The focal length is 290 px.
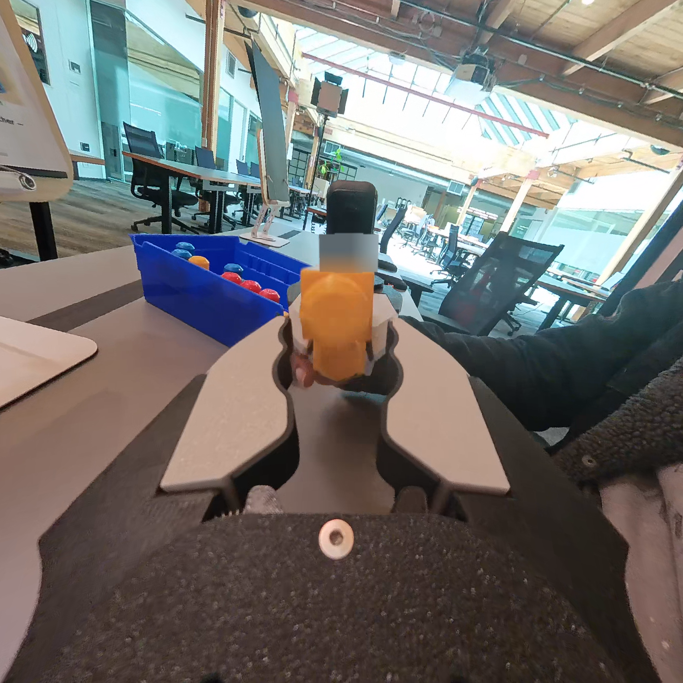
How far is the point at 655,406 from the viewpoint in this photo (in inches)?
9.91

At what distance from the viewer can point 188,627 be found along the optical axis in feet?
0.13

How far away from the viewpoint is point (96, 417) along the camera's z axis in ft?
0.85

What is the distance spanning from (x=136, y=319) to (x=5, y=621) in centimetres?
34.1

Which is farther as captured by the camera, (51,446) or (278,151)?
(278,151)

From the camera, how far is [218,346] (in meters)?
0.41

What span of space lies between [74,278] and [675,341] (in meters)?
0.79

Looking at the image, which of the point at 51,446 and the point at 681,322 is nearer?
the point at 51,446

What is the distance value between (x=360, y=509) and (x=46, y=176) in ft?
1.43

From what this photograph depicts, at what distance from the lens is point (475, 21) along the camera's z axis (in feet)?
11.85

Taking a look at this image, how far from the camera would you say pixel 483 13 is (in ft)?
11.25

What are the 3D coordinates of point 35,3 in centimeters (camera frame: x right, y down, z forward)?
(-383.5, -423.1, 358.6)

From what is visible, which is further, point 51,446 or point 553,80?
point 553,80

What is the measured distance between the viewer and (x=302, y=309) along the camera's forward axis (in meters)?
0.12

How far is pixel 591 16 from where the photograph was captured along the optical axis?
3163mm

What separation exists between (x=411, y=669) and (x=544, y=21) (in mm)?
5588

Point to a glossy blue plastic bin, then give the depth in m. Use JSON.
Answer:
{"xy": [206, 306], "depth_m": 0.398}

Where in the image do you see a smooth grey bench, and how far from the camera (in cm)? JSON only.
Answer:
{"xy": [122, 355], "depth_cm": 33.9}

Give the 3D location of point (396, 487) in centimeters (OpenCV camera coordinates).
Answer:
(1.4, 3.8, 7.5)
